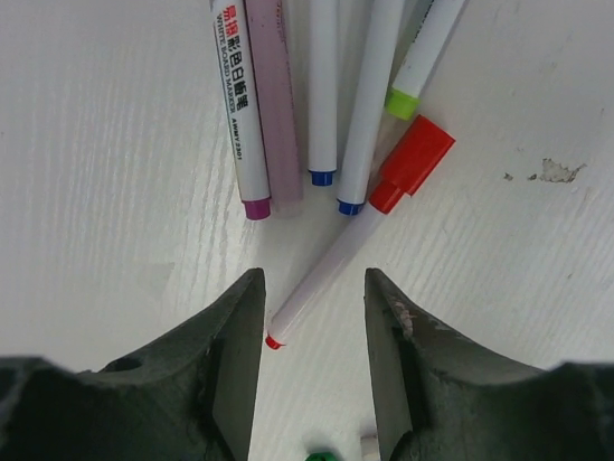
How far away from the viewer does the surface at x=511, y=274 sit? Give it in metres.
approximately 0.166 metres

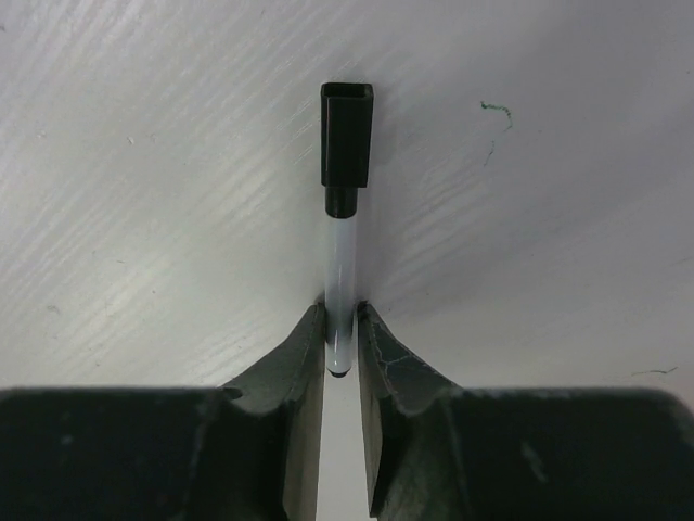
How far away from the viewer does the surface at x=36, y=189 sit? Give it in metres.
approximately 0.120 metres

